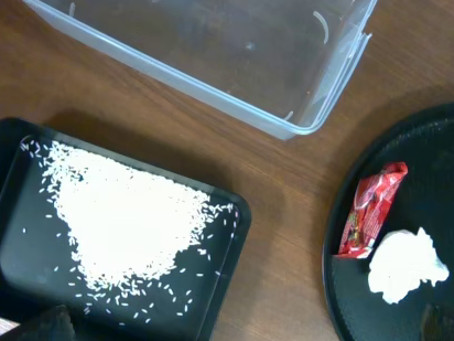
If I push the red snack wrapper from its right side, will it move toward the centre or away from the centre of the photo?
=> toward the centre
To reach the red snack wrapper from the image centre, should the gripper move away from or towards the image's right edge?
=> towards
